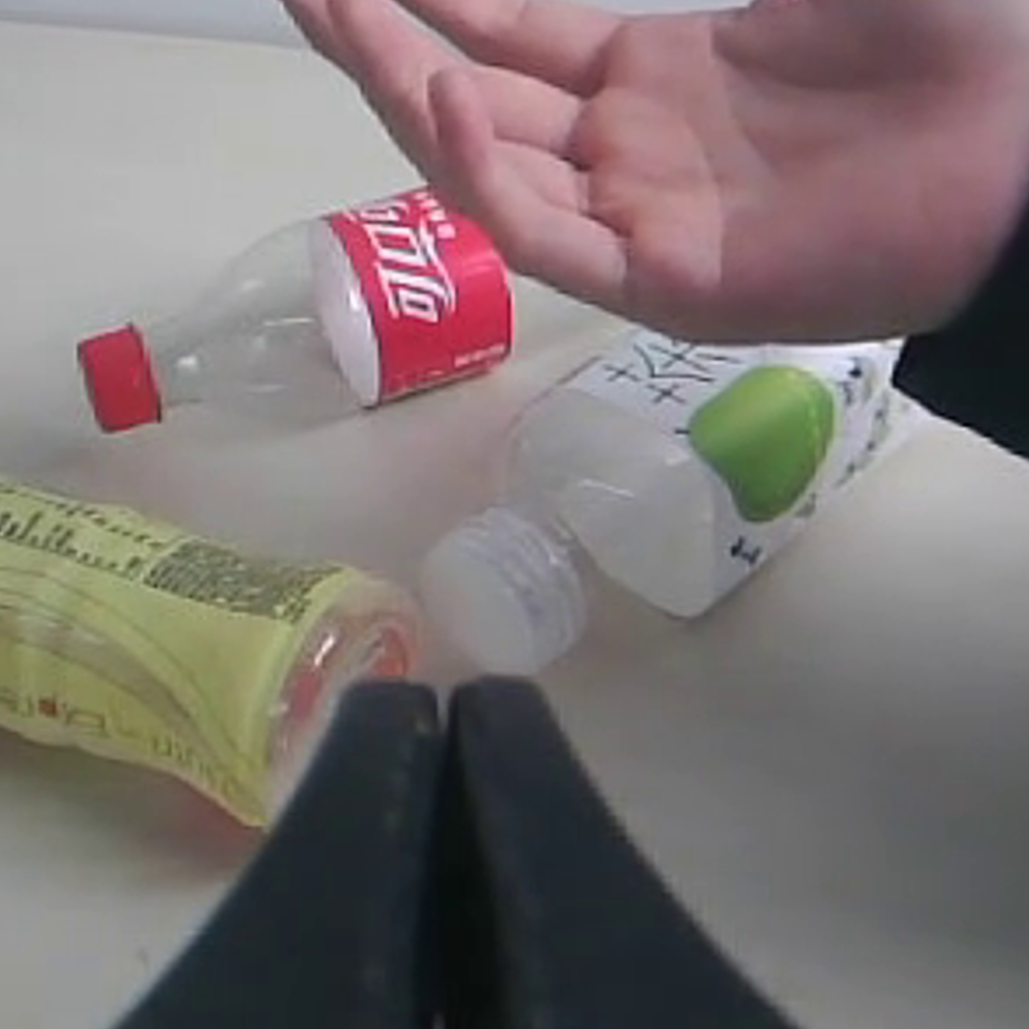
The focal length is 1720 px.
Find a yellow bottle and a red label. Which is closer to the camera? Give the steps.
Yellow bottle: pixel (106, 631), depth ≈ 40.4 cm
Red label: pixel (425, 264), depth ≈ 54.2 cm
Comparison: 40.4 < 54.2
Closer to the camera: yellow bottle
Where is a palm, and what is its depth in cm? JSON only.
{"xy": [792, 166], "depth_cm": 32.3}
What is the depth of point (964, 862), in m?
0.401
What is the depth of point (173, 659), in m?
0.393
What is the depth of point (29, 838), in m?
0.430
